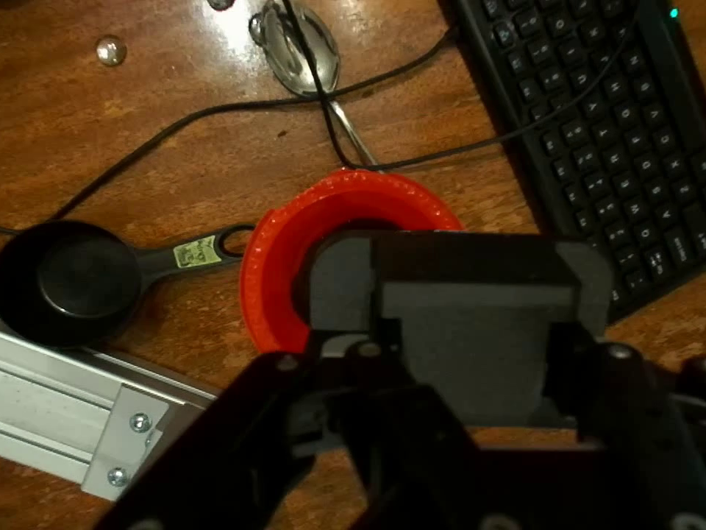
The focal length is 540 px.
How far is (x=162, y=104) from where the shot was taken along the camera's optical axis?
14.17 inches

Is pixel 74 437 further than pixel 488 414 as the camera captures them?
Yes

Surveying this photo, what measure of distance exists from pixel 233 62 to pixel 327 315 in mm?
256

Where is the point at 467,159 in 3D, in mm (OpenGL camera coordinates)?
(80, 74, -377)

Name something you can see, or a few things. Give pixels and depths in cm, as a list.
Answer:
- spoon (319,49): 35.1 cm
- black measuring cup (67,283): 37.1 cm
- dark block (475,324): 14.5 cm

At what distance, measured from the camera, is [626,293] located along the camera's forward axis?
37.5cm

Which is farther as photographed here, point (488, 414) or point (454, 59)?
point (454, 59)

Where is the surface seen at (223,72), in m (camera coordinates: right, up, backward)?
(-0.086, 0.127, -0.358)

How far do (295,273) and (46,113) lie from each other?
193mm

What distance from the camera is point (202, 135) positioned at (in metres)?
0.364

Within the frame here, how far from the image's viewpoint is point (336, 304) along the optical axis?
6.36 inches

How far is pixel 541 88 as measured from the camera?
352 millimetres

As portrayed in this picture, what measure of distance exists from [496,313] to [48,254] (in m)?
0.330

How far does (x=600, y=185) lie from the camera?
36.2 centimetres

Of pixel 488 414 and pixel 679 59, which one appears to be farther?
pixel 679 59

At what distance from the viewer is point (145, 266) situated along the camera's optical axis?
338 mm

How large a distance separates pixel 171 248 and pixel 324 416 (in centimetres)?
24.8

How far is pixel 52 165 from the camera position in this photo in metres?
0.363
